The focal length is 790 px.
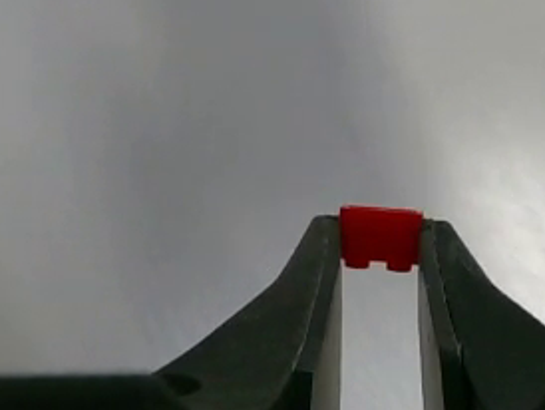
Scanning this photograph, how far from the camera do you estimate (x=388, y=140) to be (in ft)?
0.728

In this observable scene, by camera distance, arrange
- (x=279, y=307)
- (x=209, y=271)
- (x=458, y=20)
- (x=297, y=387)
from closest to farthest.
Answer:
(x=297, y=387) → (x=279, y=307) → (x=458, y=20) → (x=209, y=271)

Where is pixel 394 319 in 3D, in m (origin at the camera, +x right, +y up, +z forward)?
(0.036, -0.033, 0.228)

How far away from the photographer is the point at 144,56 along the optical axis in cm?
23.1

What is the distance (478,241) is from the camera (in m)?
0.221

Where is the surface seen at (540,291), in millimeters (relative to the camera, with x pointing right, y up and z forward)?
(77, -25, 220)

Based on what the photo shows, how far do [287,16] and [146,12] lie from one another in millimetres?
41

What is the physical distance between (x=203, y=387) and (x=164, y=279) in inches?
6.41

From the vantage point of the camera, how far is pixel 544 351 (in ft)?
0.272

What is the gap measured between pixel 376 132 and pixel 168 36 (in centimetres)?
6.6

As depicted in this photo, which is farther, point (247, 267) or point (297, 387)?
point (247, 267)

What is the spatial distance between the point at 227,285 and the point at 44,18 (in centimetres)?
9.3

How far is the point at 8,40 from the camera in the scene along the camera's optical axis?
236mm

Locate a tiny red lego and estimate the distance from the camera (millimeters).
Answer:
(380,233), 150 millimeters

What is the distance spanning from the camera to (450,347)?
0.086 meters

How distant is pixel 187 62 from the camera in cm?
22.9

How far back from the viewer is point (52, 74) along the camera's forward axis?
0.236 metres

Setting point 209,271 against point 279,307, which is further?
point 209,271
